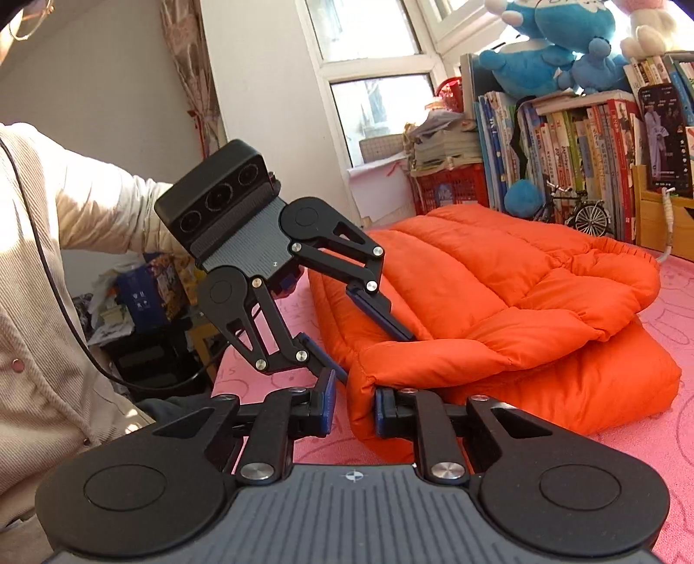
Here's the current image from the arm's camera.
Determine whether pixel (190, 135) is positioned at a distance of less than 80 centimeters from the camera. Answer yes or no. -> No
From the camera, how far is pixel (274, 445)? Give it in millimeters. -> 66 millimeters
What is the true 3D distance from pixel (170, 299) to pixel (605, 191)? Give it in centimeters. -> 159.5 centimeters
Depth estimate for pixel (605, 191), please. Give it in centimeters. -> 40.3 centimeters
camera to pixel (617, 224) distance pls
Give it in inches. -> 15.3 inches
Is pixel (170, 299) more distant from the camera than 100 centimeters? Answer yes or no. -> Yes
